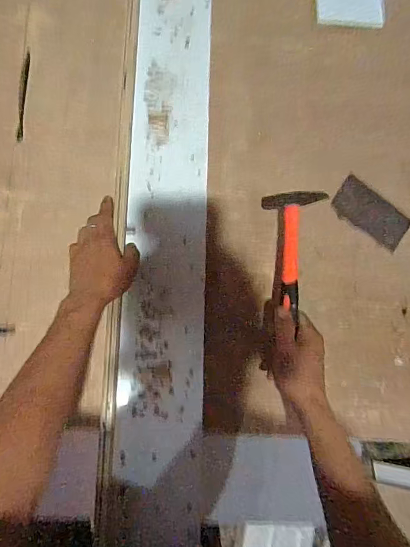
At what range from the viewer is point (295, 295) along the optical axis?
565mm

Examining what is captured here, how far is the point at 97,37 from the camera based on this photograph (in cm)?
59.3

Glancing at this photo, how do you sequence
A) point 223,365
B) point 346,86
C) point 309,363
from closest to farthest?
point 309,363 → point 223,365 → point 346,86

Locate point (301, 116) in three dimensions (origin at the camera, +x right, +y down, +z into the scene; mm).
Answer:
(162, -274, 676)

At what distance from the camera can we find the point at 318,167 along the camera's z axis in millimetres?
664

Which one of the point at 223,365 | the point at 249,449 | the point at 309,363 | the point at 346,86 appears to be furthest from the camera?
the point at 249,449

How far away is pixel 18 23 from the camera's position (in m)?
0.570

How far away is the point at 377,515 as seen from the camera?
0.438 metres

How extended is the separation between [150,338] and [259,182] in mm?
309

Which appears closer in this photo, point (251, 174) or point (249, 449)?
point (251, 174)

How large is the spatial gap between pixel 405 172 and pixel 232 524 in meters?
1.166

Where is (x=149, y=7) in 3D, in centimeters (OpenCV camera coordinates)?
(-9.5, -44.7, 60.3)

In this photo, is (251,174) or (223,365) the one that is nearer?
(223,365)

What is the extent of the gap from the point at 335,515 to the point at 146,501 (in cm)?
23.2

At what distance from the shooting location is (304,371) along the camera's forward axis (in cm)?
51.3

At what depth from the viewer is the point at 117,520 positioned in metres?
0.497

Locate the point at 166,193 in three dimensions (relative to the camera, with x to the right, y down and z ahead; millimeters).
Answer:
(-63, -125, 579)

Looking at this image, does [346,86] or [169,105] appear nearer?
[169,105]

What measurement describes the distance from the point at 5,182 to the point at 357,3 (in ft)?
2.311

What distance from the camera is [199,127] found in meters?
0.599

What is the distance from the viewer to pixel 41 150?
56.2 centimetres

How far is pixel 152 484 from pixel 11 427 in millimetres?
271

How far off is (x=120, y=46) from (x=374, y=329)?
0.611 metres
